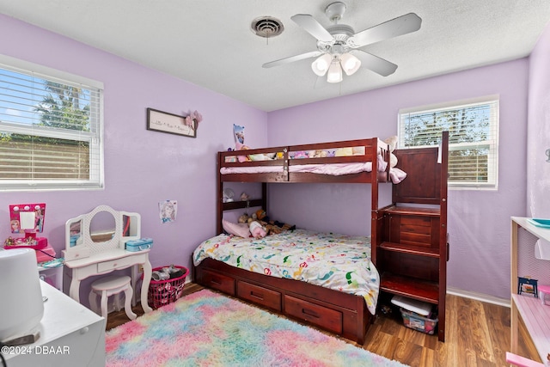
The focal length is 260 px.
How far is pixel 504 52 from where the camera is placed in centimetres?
242

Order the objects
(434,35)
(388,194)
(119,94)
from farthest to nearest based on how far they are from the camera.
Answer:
(388,194) > (119,94) > (434,35)

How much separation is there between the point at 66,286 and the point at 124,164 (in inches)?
46.1

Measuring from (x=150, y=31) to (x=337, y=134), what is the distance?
253 centimetres

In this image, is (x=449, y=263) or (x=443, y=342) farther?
(x=449, y=263)

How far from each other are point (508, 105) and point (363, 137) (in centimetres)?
147

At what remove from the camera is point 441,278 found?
2105 millimetres

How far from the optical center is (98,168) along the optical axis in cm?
246

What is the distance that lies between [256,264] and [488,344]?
2010mm

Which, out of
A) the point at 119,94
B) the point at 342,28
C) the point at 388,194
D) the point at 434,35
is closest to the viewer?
the point at 342,28

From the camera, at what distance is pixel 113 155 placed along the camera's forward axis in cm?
252

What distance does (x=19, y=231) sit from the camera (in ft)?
6.35

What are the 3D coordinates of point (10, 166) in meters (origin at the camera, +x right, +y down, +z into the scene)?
(-2.00, -0.13, 1.99)

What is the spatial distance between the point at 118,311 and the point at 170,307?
0.50 m

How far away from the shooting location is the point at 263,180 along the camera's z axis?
3059 mm

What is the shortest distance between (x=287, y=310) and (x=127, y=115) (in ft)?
8.11

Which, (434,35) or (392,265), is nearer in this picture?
(434,35)

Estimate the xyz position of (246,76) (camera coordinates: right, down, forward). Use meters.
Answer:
(-0.33, -1.22, 2.99)

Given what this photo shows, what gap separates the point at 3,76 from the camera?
6.42ft

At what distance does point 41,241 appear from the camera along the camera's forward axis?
1.98m

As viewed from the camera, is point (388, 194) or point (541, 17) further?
point (388, 194)

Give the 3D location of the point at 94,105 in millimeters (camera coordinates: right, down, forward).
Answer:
(-1671, -722, 2426)

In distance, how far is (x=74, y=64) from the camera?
227 cm
